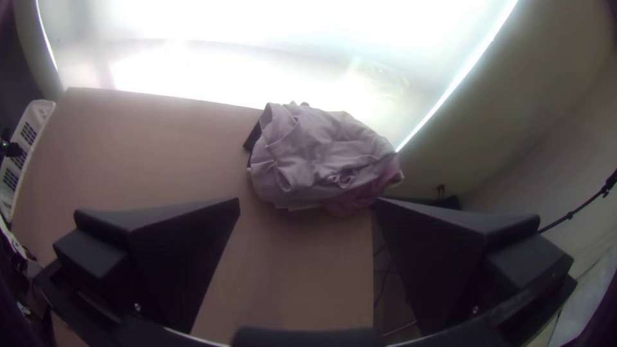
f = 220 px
object width the cloth near [320, 155] ... 29.0 centimetres.
